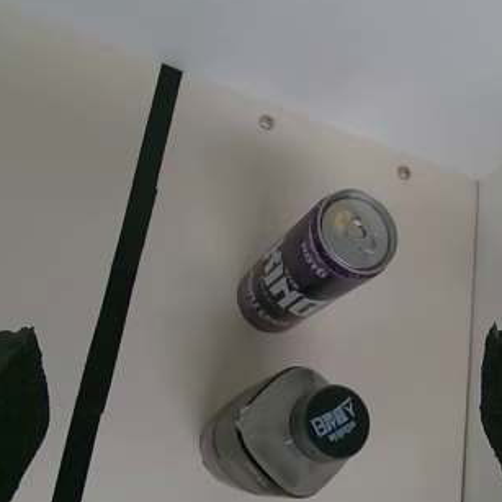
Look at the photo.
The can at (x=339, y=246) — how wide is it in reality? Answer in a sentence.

That'd be about 5.2 cm.

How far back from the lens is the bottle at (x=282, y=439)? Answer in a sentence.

The camera is 35.0 cm from the bottle at (x=282, y=439).

